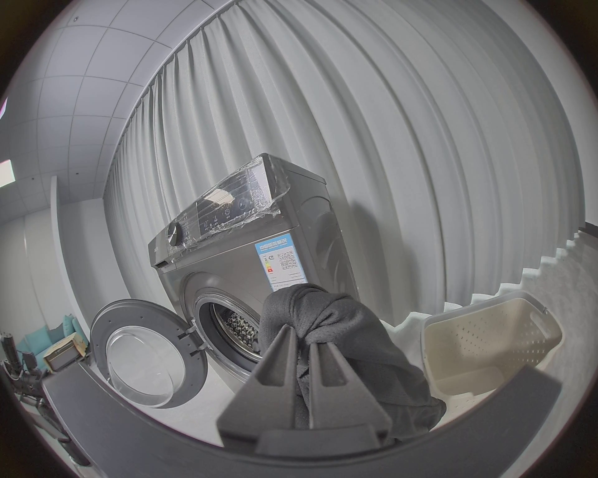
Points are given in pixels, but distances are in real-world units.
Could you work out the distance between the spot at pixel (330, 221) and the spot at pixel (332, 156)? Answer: The straight-line distance between the spot at pixel (330, 221) and the spot at pixel (332, 156) is 43.7 centimetres.
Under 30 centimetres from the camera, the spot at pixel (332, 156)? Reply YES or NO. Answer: NO
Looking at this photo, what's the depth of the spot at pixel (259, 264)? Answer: The spot at pixel (259, 264) has a depth from the camera of 26.7 centimetres.
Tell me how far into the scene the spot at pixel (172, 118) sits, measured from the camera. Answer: The camera is separated from the spot at pixel (172, 118) by 93.2 centimetres.
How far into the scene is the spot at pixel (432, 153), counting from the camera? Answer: The spot at pixel (432, 153) sits 53.8 centimetres from the camera.
